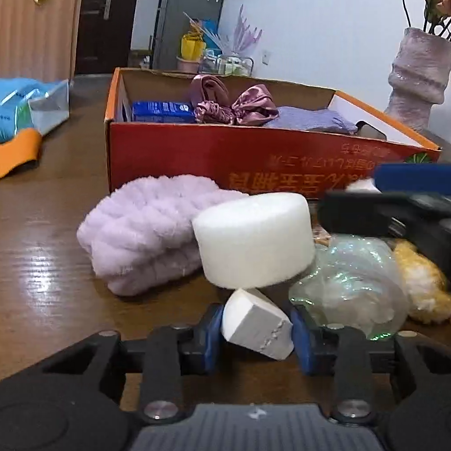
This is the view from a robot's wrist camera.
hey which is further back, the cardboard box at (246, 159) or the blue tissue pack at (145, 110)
the blue tissue pack
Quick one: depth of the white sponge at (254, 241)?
approximately 13.5 cm
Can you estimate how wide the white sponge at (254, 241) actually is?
approximately 5.0 cm
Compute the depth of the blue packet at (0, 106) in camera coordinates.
approximately 26.8 cm
